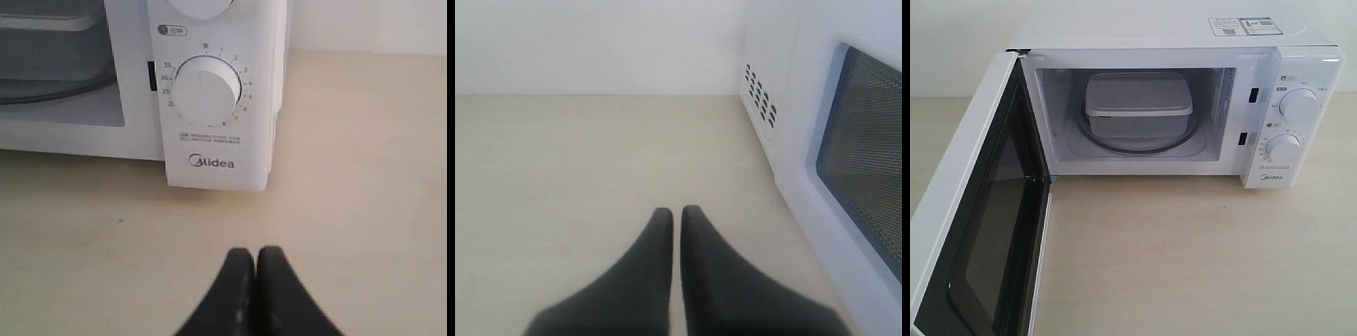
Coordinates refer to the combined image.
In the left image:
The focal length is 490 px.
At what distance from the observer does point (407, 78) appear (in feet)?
1.97

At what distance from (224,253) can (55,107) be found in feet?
0.70

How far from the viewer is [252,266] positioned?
0.10 m

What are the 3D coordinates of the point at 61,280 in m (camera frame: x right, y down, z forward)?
(-0.114, 0.080, 0.362)

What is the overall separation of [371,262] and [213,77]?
0.18 metres

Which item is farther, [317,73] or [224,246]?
[317,73]

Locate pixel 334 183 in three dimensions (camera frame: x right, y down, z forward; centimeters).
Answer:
(10.1, 1.4, 43.8)

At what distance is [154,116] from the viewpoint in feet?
1.34

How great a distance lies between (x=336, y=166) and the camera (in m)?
0.46

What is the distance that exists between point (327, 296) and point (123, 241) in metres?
0.16

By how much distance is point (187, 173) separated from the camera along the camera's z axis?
398mm

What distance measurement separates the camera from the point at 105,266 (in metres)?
0.37

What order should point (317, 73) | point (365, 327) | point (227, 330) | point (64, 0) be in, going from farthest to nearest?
point (317, 73)
point (64, 0)
point (365, 327)
point (227, 330)

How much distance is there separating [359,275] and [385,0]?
0.40m

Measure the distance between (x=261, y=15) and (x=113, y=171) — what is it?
0.22 m

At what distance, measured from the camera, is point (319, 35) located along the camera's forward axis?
0.65 metres

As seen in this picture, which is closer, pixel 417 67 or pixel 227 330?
pixel 227 330

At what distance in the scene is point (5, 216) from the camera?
0.42 m

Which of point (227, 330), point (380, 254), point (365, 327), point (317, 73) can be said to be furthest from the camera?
point (317, 73)

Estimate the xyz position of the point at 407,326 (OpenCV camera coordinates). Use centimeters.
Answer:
(12.0, 10.4, 31.8)

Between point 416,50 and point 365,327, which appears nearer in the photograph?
point 365,327

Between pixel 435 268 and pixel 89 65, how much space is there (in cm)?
35.9

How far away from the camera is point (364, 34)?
25.12 inches
